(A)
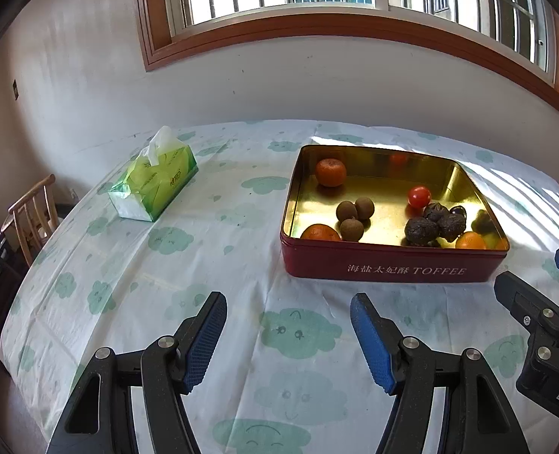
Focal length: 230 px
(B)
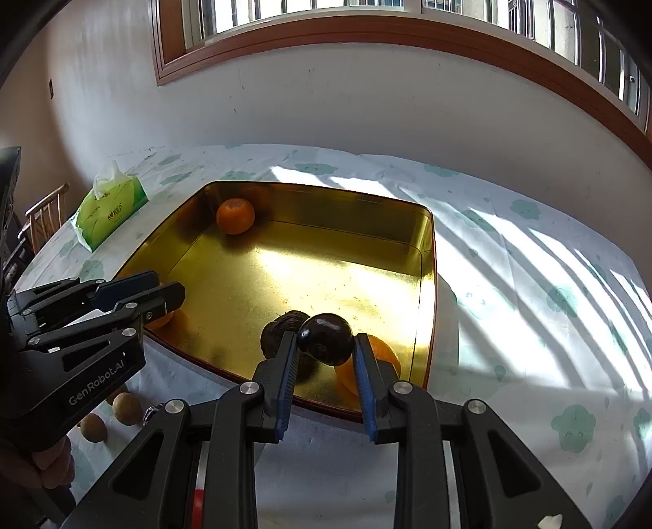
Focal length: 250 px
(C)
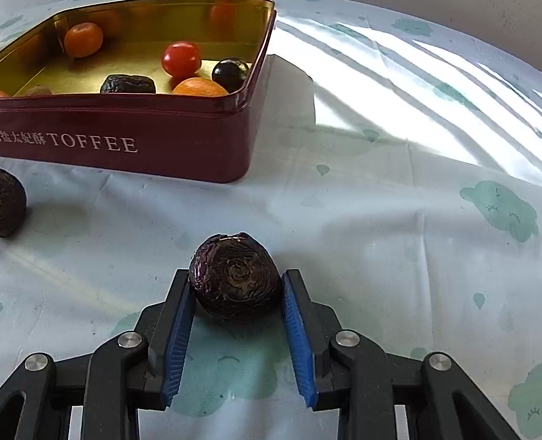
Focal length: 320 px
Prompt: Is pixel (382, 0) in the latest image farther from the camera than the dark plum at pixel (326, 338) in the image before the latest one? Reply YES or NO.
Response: YES

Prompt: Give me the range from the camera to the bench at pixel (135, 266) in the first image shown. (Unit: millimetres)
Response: 243

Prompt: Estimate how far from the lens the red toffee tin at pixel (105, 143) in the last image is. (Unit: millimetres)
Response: 147

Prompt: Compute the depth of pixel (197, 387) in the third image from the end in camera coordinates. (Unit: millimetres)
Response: 145

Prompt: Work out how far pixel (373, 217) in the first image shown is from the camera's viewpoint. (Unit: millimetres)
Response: 261

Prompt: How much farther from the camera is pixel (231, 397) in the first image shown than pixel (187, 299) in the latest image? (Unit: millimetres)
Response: 38

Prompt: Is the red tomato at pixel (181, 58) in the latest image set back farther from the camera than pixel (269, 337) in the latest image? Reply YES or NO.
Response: YES

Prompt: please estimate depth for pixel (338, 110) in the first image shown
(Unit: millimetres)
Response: 577

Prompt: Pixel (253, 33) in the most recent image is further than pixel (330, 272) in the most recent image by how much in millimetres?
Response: 116

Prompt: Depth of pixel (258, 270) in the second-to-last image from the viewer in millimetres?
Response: 222

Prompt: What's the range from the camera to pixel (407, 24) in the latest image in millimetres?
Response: 354

